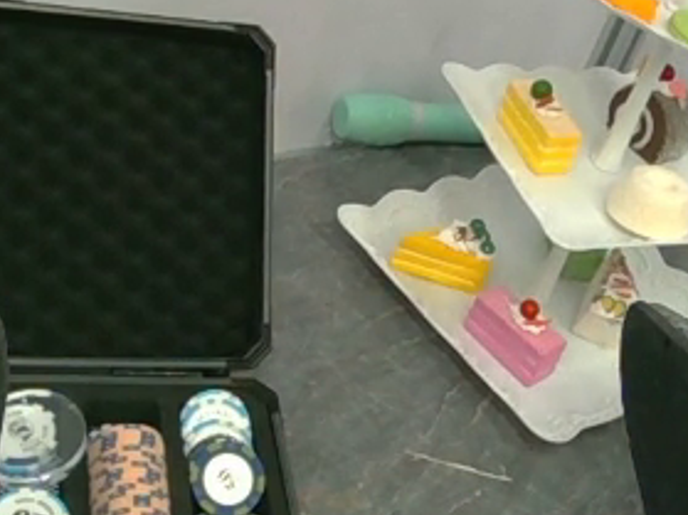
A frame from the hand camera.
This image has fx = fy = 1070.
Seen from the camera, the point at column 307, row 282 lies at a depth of 770 mm.
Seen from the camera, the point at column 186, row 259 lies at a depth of 631 mm.
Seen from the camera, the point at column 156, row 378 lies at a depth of 603 mm.
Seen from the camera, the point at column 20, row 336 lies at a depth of 594 mm.
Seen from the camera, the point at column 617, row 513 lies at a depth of 684 mm.
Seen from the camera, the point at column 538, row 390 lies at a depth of 737 mm.
